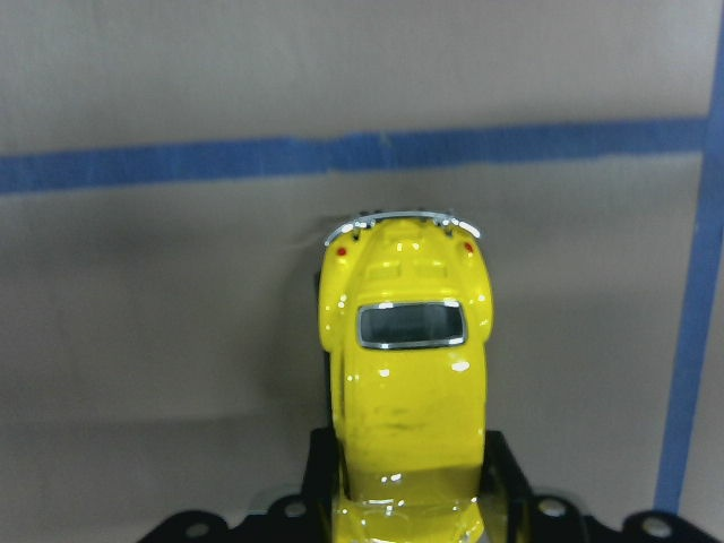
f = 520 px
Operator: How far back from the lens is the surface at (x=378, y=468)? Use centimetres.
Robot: Around 13.4 centimetres
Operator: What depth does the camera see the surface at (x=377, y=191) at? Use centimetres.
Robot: Around 14.7 centimetres
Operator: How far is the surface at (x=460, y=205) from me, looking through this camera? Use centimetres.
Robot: Around 14.9 centimetres
